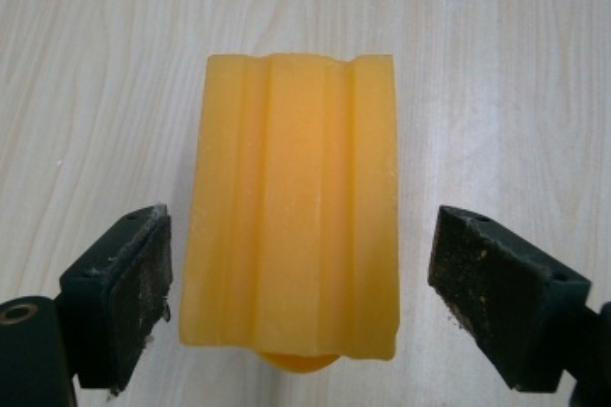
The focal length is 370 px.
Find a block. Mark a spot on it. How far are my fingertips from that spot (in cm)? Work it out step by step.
Where the fingertips would meet: at (300, 229), depth: about 11.4 cm
Block: at (295, 205), depth: about 12.4 cm
Ahead = object depth - fingertip depth = 12.4 - 11.4 = 1.0 cm
Right of the fingertips: about -0.1 cm
Down from the fingertips: about -0.7 cm
Total distance = sqrt(ahead^2 + right^2 + down^2) = sqrt(1.0^2 + (-0.1)^2 + (-0.7)^2) = 1.2 cm
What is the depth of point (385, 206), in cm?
12.2
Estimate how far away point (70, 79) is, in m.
0.24
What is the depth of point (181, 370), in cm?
19.7
